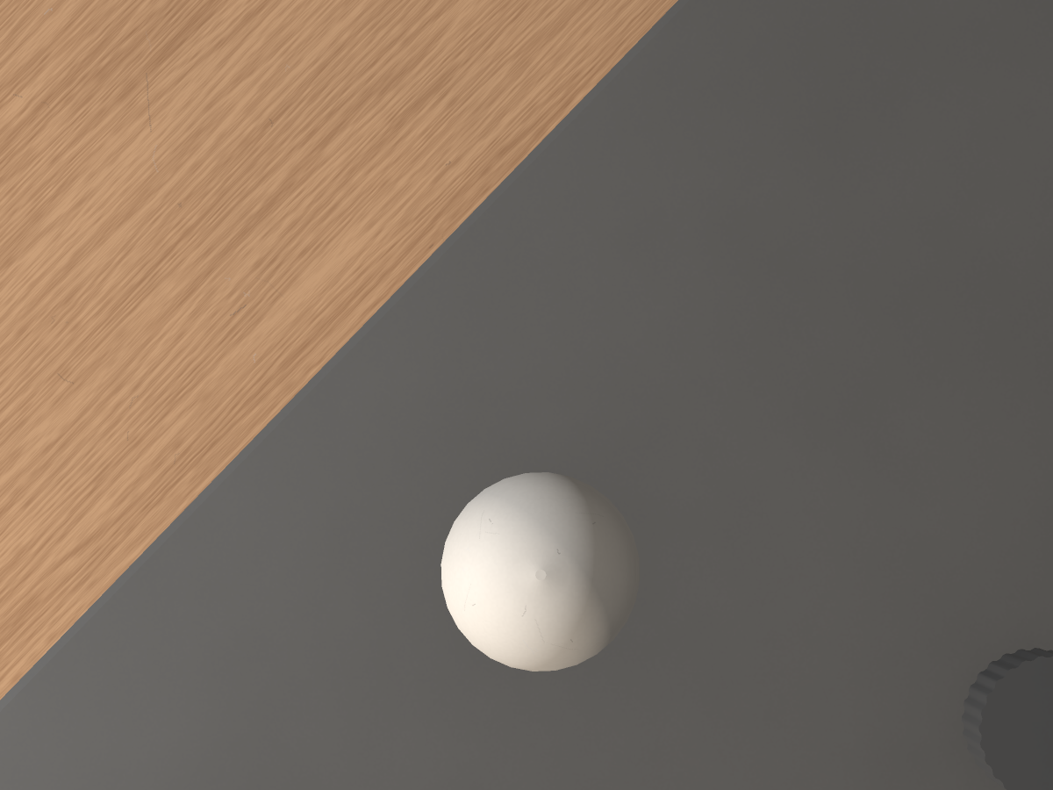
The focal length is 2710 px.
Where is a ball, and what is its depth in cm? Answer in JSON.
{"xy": [540, 571], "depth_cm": 56.1}
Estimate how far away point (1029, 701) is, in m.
0.579
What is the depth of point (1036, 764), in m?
0.579
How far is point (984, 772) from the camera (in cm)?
60.2
